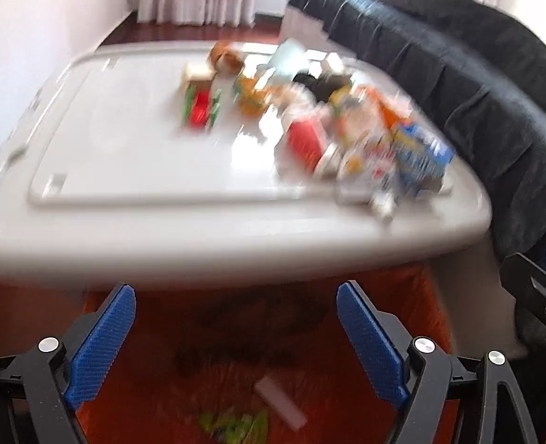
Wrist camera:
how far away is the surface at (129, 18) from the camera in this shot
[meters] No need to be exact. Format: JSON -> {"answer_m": 1.38}
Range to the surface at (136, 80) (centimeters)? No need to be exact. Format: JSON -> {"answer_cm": 35}
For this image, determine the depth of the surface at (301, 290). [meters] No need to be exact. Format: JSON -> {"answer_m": 0.30}
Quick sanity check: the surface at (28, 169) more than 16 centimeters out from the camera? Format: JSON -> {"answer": true}
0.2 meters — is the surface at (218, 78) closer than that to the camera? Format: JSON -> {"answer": false}
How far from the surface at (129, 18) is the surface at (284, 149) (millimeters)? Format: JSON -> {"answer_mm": 1893}
